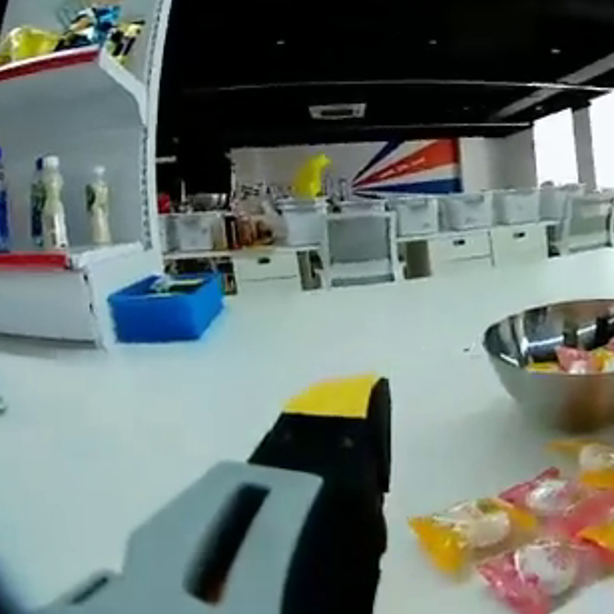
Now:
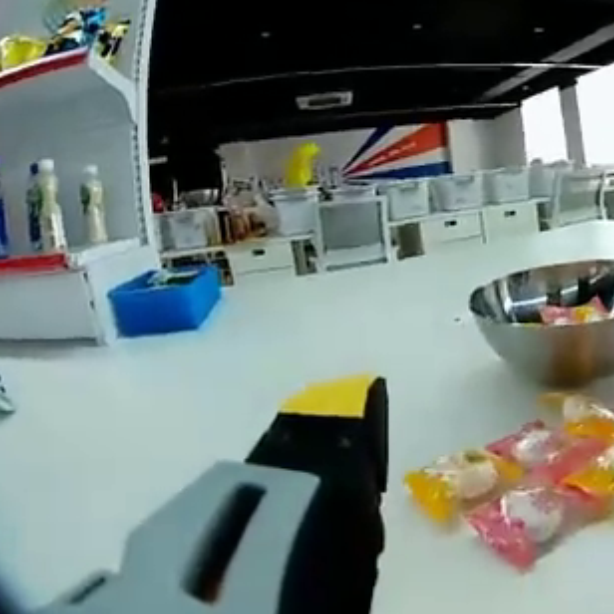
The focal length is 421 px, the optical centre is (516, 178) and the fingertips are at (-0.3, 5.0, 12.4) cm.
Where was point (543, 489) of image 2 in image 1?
[559, 544]
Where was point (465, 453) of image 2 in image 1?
[478, 502]
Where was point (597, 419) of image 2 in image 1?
out of view
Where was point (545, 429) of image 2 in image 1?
[560, 478]
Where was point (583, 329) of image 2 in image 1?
[602, 377]
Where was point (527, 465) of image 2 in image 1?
[541, 515]
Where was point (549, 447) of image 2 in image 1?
[564, 498]
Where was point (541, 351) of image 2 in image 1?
[557, 396]
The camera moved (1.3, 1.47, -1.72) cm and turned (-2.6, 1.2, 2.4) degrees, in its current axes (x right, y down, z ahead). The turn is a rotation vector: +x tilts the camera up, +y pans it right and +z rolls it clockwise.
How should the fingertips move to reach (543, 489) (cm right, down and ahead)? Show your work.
Same point in image 1: (559, 544)
Lens distortion: too large to triangulate
Depth by eye ≈ 19.2 cm
Right of the camera ≈ 1.6 cm
Down from the camera ≈ 17.8 cm
From the fingertips = (right, down, depth) − fingertips = (1.6, 17.8, 19.2) − (-0.3, 5.0, 12.4) = (1.9, 12.8, 6.8) cm
Is that point where the fingertips would close? no
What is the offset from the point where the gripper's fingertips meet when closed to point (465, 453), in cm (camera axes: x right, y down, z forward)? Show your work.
Same point in image 1: (478, 502)
Lens distortion: too large to triangulate
Depth by eye ≈ 23.6 cm
Right of the camera ≈ -3.4 cm
Down from the camera ≈ 18.4 cm
From the fingertips = (right, down, depth) − fingertips = (-3.4, 18.4, 23.6) − (-0.3, 5.0, 12.4) = (-3.1, 13.4, 11.2) cm
Is that point where the fingertips would close? no
